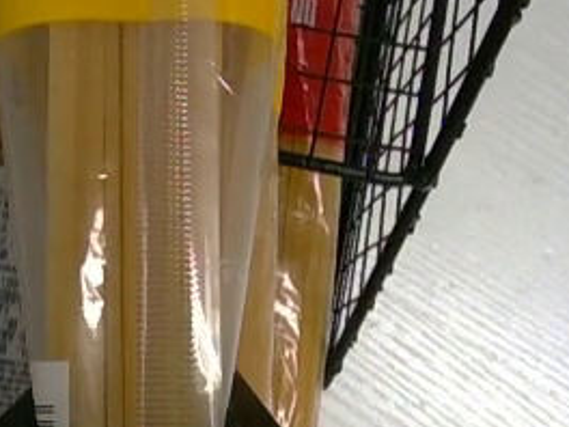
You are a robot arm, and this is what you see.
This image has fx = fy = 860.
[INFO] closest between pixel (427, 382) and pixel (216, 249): pixel (216, 249)
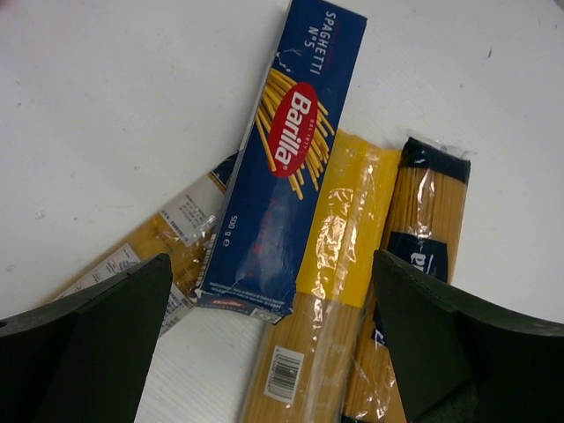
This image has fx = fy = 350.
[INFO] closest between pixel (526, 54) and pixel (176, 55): pixel (176, 55)
